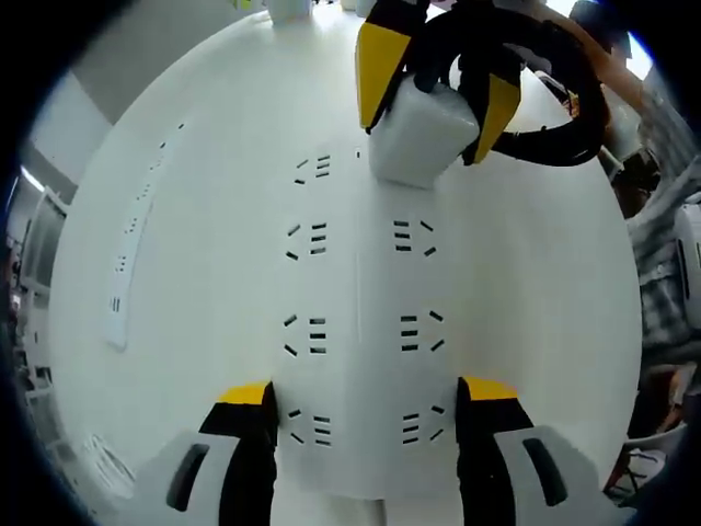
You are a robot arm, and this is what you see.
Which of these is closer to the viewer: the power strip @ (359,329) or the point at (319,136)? The power strip @ (359,329)
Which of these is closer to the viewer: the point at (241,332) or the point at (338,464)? The point at (338,464)
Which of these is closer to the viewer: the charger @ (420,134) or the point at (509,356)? The charger @ (420,134)
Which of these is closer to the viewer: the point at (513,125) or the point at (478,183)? The point at (478,183)
